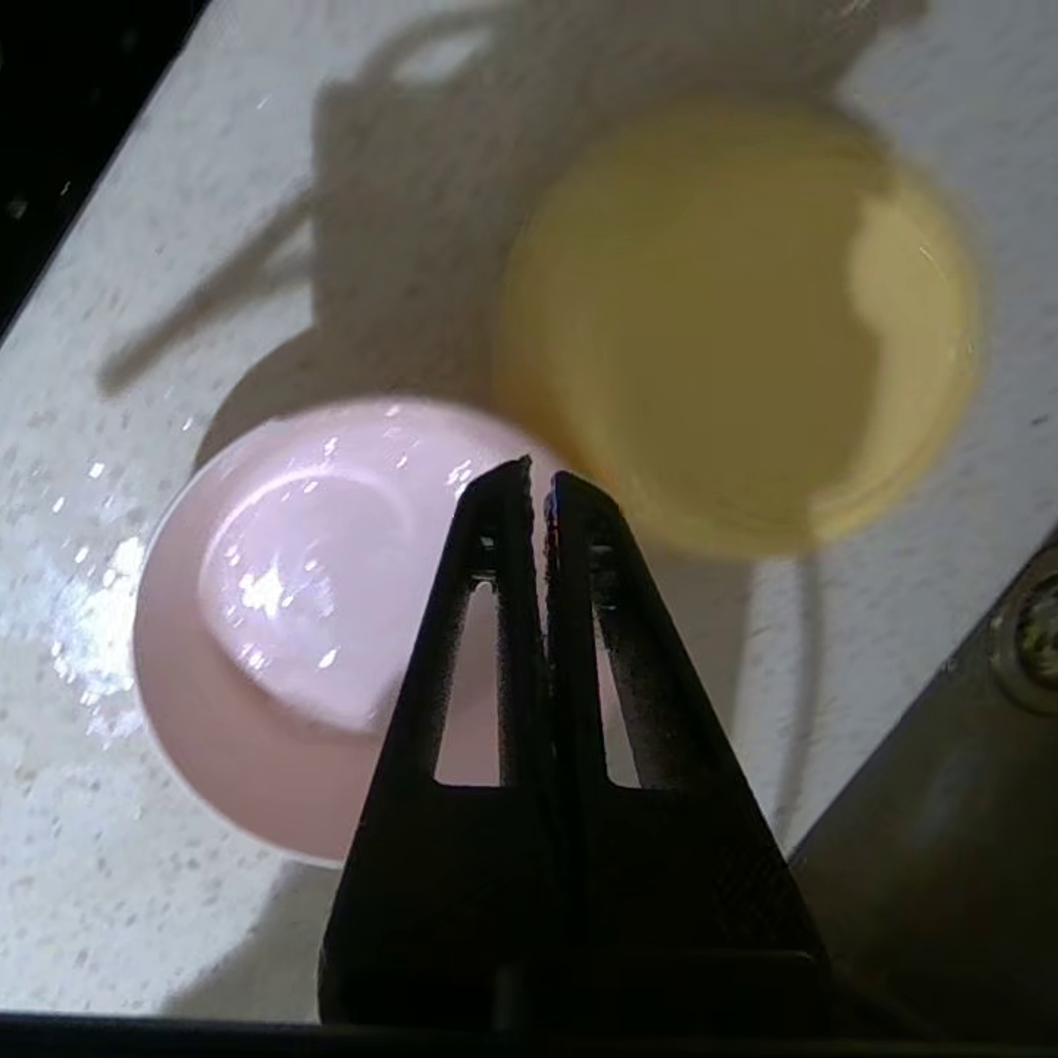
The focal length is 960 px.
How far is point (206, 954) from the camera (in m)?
0.297
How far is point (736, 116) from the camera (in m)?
0.223
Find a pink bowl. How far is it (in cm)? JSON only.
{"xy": [296, 545], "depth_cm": 26.3}
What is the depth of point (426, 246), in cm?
25.4
